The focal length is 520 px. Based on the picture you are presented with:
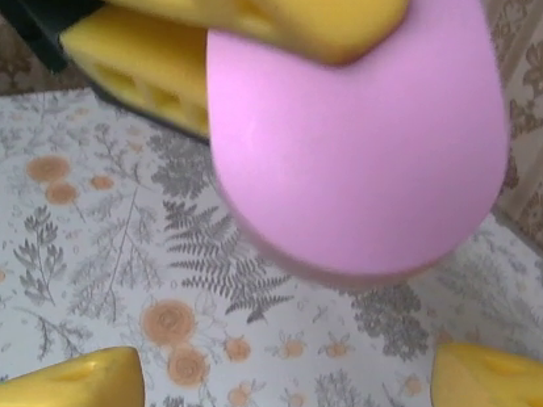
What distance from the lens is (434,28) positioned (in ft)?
0.224

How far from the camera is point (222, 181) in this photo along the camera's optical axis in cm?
6.5

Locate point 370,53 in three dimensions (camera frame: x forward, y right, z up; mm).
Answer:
(67, 13, 20)

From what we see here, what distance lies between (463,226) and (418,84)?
20mm

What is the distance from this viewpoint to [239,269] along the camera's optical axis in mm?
455

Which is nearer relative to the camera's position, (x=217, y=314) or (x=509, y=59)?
(x=217, y=314)

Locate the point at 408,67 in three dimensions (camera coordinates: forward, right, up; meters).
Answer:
(0.067, 0.018, 0.018)

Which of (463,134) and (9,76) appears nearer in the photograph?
(463,134)

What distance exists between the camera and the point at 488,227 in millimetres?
558

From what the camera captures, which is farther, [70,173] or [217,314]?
[70,173]

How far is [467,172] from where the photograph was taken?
0.067m

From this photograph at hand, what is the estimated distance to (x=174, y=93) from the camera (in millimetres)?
99

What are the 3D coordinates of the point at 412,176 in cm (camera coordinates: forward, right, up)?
(6.6, 1.8, 0.4)

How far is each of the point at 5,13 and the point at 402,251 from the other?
101 mm

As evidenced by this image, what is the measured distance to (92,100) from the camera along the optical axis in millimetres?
614

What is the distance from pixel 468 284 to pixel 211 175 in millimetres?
280

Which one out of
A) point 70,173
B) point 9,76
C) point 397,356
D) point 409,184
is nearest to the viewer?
point 409,184

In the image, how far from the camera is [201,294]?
1.408ft

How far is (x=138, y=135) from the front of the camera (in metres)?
0.577

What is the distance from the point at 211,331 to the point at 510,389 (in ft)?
1.147

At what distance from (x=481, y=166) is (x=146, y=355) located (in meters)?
0.354

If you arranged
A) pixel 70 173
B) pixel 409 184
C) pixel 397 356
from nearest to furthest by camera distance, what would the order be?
pixel 409 184 < pixel 397 356 < pixel 70 173

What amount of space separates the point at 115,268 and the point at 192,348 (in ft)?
0.327
